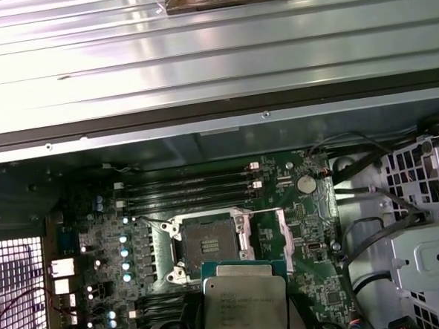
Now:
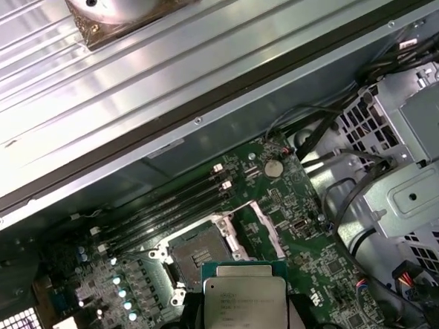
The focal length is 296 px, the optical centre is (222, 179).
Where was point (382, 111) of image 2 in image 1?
[437, 165]
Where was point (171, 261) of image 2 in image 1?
[179, 238]
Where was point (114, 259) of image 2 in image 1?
[127, 219]
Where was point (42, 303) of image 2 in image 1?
[49, 236]
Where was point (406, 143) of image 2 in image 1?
out of view
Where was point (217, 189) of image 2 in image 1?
[246, 185]
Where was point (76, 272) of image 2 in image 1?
[88, 218]
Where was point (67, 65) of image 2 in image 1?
[141, 21]
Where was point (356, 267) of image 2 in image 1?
[354, 306]
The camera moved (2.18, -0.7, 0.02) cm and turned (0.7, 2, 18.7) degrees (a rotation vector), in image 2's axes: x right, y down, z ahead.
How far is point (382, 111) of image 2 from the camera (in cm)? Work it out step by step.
In image 1: (437, 165)
Lens distortion: small
Corrected for the turn = (437, 165) rotated by (-0.7, -2, -18.7) degrees = (407, 104)
Parallax in x = 407 - 382 = 25 px
Pixels from centre = 407 - 222 = 185 px
Depth = (focal length × move right - pixels from centre × move ahead) / parallax = (296 × 2.18 - 185 × 0.02) / 25 = (645.28 - 3.7) / 25 = 641.58 / 25 = 25.7 cm
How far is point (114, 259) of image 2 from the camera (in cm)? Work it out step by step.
In image 1: (127, 219)
Lens distortion: small
Corrected for the turn = (127, 219) rotated by (-0.7, -2, -18.7) degrees = (134, 254)
Parallax in x = 134 - 114 = 20 px
Pixels from centre = 134 - 222 = -88 px
Depth = (focal length × move right - pixels from centre × move ahead) / parallax = (296 × 2.18 - (-88) × 0.02) / 20 = (645.28 - (-1.76)) / 20 = 647.04 / 20 = 32.4 cm
